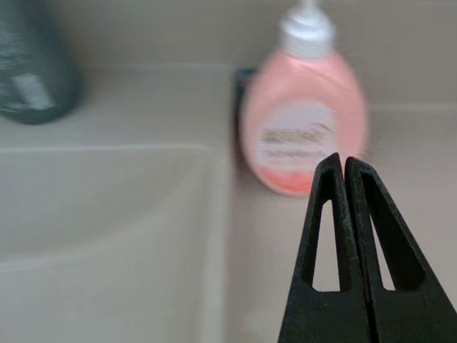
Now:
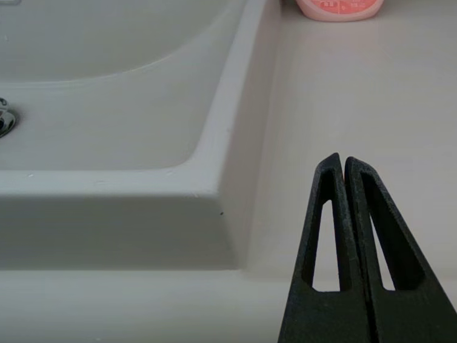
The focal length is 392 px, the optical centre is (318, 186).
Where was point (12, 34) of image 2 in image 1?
out of view
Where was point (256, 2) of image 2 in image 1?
[215, 247]
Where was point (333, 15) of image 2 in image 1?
[298, 193]
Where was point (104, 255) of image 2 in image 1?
out of view
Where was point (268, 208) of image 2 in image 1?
out of view
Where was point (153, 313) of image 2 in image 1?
out of view
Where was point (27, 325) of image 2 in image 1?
out of view
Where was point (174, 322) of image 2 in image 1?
out of view
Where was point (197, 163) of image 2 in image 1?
out of view
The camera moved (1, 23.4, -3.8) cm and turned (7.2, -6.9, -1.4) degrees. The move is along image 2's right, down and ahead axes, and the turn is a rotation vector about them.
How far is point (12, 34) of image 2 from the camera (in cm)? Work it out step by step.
In image 1: out of view, so can't triangulate
Depth ≈ 42.1 cm
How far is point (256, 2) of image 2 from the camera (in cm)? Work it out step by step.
In image 1: (215, 247)
Lens distortion: small
With the camera's turn undone = (215, 247) rotated by (-7.2, 6.9, 1.4) degrees = (260, 295)
Disparity in y = 295 - 2 = 293 px
Pixels from centre = 295 - 186 = 109 px
Depth = (focal length · move down - pixels from centre · move ahead) / disparity = (392 · 23.4 - 109 · (-3.8)) / 293 = (9172.8 - (-414.2)) / 293 = 9587 / 293 = 32.7 cm
